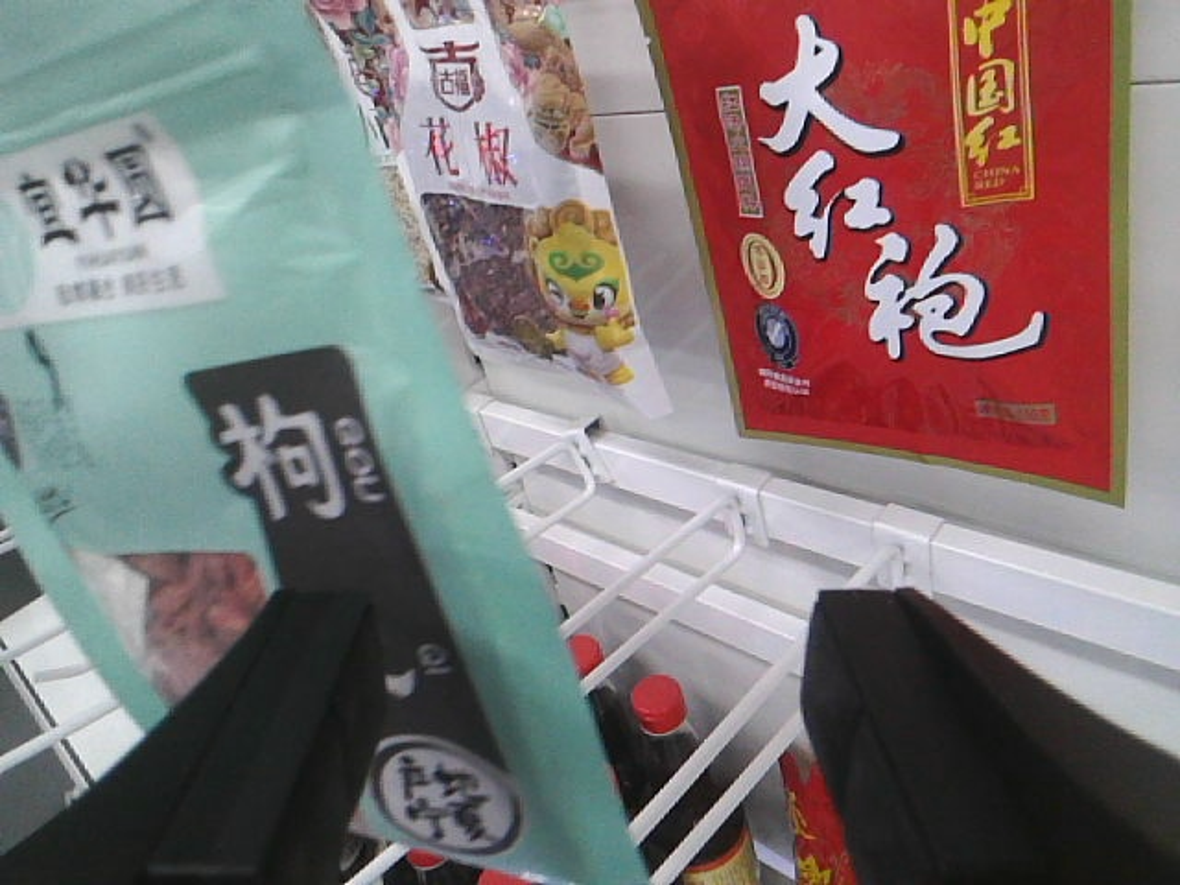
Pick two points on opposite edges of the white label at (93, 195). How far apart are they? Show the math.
Actual size ~ 2.9 cm
Edge pixels: (82, 131), (113, 313)
Size in the image = sqrt((113 - 82)**2 + (313 - 131)**2) = 185 px
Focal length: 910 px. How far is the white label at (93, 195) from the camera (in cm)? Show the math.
Distance from the camera = focal length * actual size / size in the image = 910 * 2.9 / 185 = 14.3 cm
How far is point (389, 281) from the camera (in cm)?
11.7
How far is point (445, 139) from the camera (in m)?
0.366
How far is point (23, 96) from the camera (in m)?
0.127
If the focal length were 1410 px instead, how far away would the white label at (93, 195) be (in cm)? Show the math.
Distance from the camera = focal length * actual size / size in the image = 1410 * 2.9 / 185 = 22.1 cm
